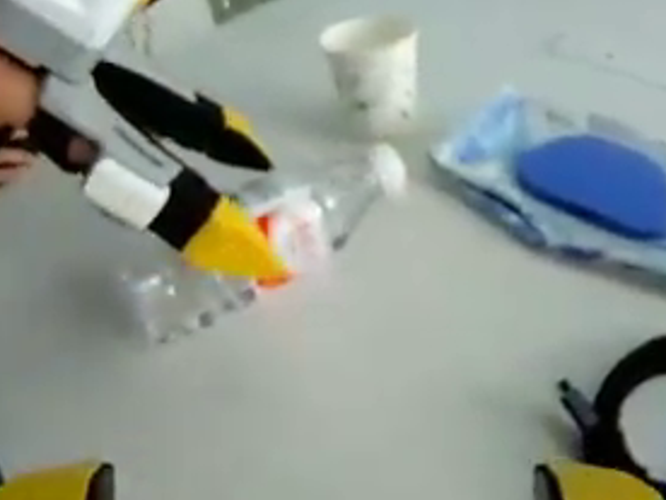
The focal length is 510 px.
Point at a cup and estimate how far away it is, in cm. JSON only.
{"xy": [384, 64], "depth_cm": 33.1}
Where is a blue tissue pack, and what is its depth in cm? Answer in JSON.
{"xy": [577, 184], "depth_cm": 28.5}
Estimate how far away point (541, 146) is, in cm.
31.6
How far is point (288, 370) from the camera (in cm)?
25.2
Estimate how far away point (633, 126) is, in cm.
33.4
